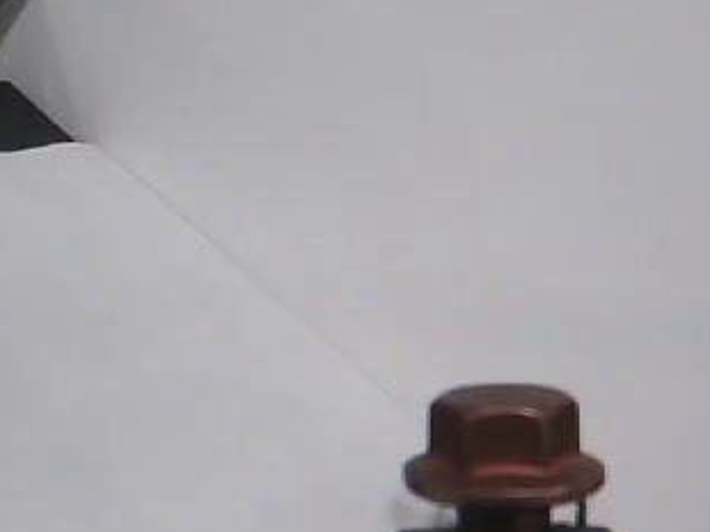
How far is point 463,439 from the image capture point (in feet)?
0.363

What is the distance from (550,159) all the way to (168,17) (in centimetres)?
25.4

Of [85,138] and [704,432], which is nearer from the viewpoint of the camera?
[704,432]

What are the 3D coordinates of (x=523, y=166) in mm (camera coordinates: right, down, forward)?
(96, -57, 640)

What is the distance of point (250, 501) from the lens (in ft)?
1.828

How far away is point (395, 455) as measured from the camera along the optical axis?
26.42 inches

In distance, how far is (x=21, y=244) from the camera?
618 mm

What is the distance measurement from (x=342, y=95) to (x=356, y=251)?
9.4 cm

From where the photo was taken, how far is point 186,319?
2.147 feet

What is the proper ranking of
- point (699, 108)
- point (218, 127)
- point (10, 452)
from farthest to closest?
point (218, 127) > point (699, 108) > point (10, 452)

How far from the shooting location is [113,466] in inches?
20.48

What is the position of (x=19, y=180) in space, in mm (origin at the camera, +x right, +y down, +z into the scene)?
(-187, -48, 669)

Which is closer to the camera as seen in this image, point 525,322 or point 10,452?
point 10,452

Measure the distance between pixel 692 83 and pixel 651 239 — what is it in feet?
0.289

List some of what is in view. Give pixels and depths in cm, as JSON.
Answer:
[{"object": "copper-coloured bolt", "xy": [502, 450], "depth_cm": 11.0}]

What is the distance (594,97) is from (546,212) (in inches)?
2.77

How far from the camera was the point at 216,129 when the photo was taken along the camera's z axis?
717 millimetres

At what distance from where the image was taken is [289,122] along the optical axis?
696 millimetres
